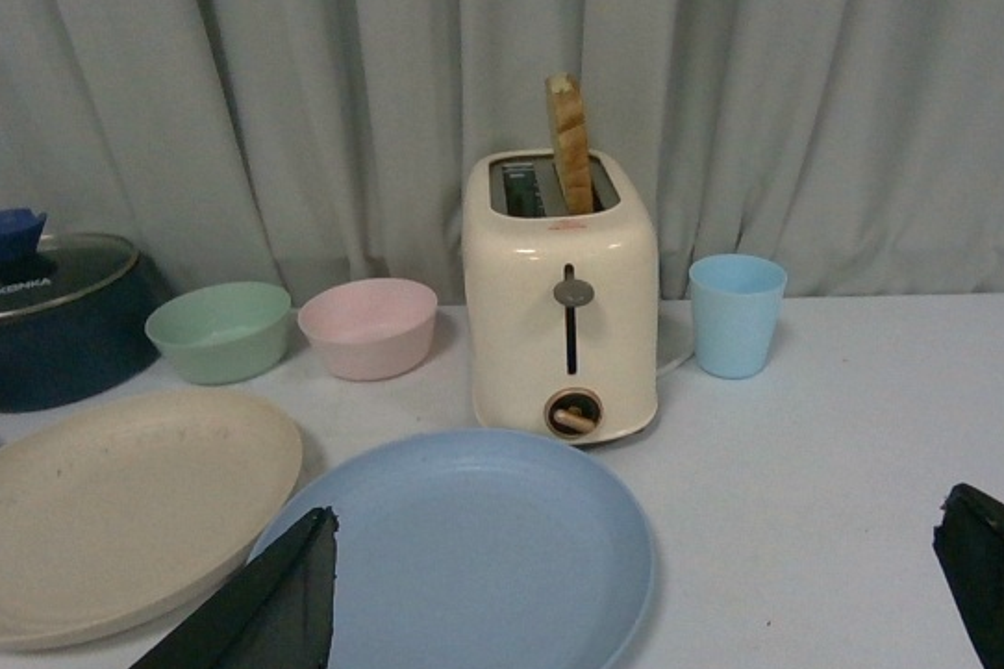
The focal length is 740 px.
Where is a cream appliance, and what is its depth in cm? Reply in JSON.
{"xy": [560, 282], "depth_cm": 44.2}
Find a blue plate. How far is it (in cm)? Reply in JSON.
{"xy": [495, 555], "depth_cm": 43.4}
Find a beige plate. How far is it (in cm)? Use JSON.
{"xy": [108, 517], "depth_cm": 47.1}
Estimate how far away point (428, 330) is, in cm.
62.0
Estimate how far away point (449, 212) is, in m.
0.648
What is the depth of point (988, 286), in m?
0.708
